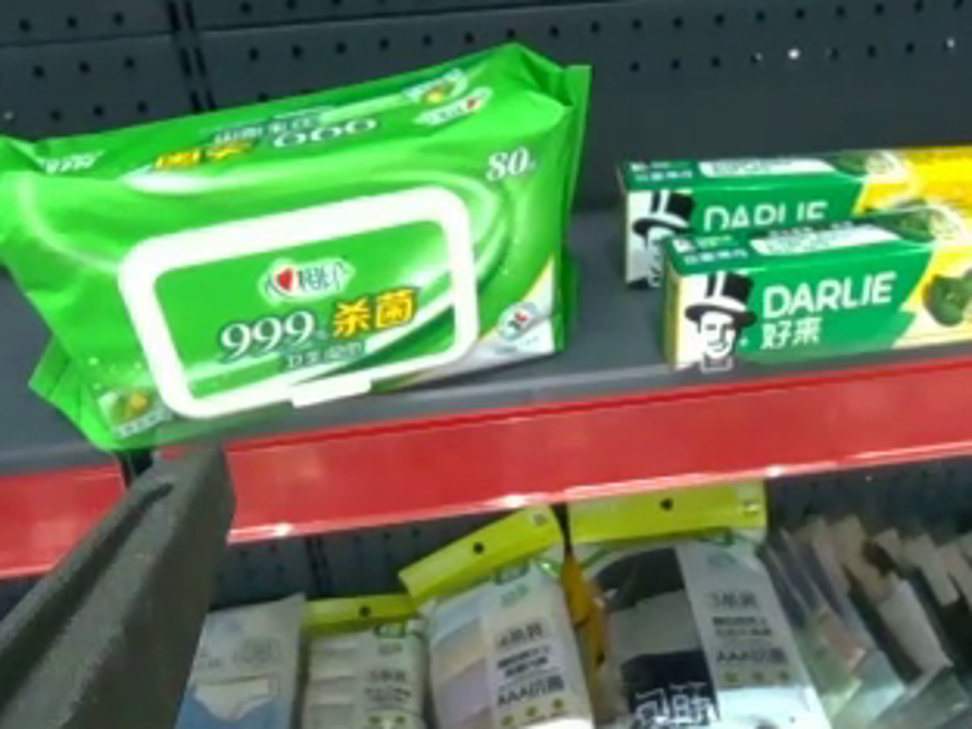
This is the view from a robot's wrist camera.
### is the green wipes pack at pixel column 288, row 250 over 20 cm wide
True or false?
False

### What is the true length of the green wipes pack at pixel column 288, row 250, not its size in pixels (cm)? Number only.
18.8

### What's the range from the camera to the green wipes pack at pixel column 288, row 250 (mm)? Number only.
340

